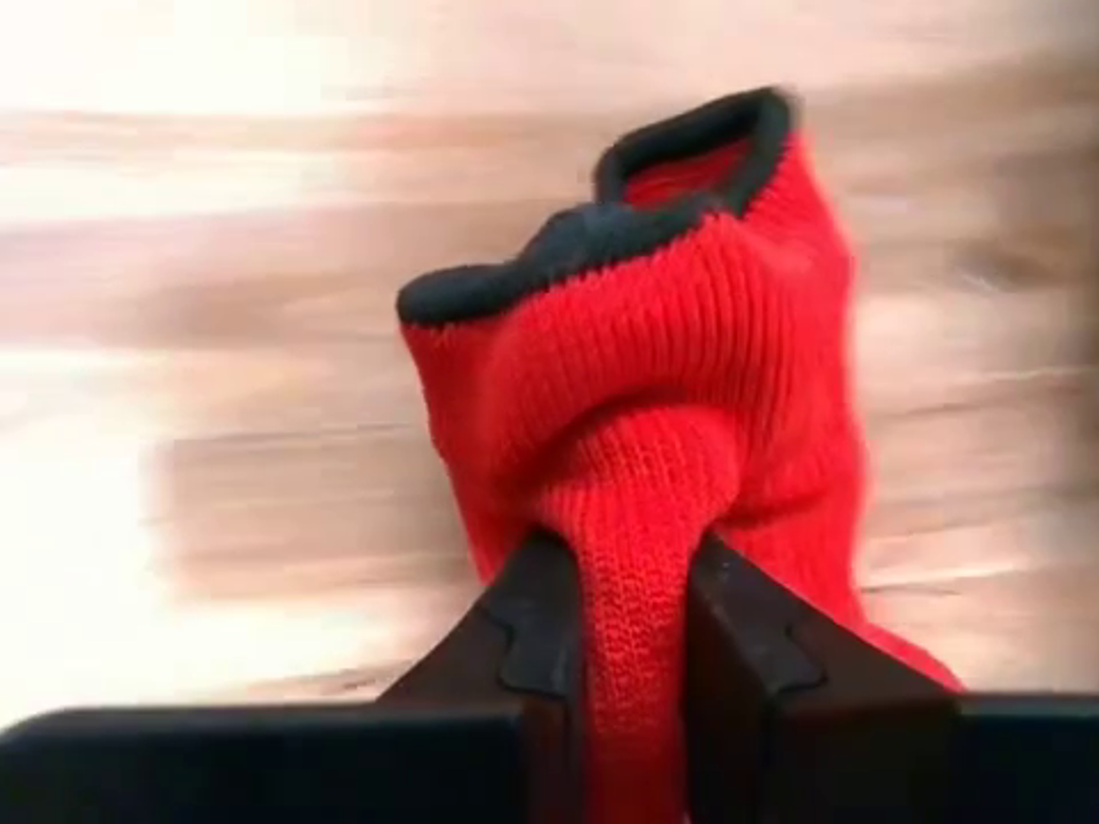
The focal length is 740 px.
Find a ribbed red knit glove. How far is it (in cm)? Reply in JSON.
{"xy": [628, 355], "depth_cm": 8.6}
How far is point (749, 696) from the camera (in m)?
0.061
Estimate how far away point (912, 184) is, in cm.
13.0
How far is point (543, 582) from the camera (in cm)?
7.9
